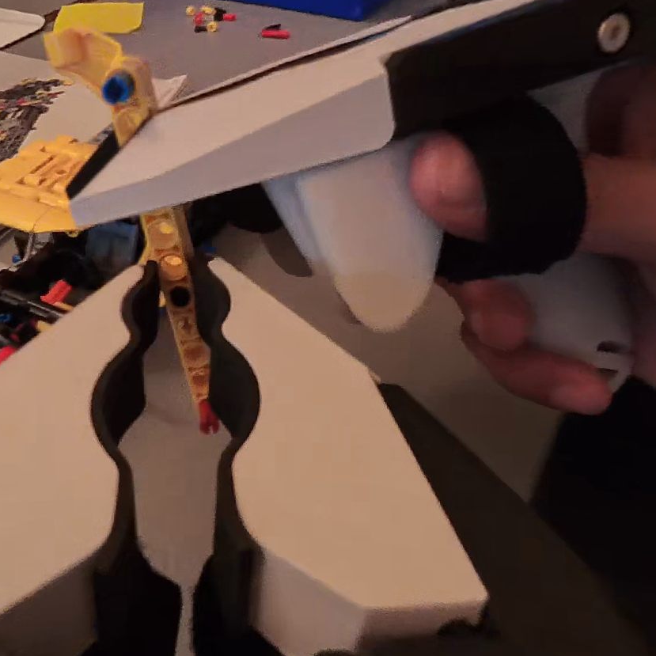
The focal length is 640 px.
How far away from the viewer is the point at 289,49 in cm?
50.6

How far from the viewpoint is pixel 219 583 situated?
7.69 inches

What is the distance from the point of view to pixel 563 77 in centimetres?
12.5

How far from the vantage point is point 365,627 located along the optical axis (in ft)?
0.219

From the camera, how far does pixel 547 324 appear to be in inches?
7.06

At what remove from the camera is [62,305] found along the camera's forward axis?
228mm

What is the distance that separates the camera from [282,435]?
87 mm
